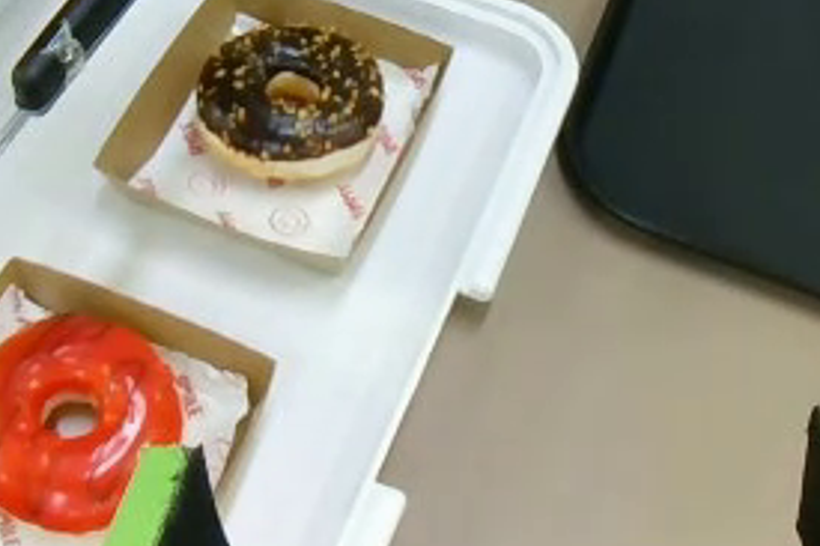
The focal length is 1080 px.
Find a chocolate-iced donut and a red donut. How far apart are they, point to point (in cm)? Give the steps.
Chocolate-iced donut: at (290, 99), depth ≈ 52.3 cm
Red donut: at (58, 484), depth ≈ 38.5 cm
Difference across the image ≈ 16.9 cm
Depth difference = 52.3 - 38.5 = 13.8 cm
Distance = sqrt(difference across the image^2 + depth difference^2) = sqrt(16.9^2 + 13.8^2) = 21.8 cm
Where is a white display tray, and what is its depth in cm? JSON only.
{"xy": [350, 335], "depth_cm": 47.7}
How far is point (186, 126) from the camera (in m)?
0.531
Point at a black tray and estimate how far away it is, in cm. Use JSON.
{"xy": [794, 111], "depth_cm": 59.5}
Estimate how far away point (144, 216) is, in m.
0.504
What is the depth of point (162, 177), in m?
0.513
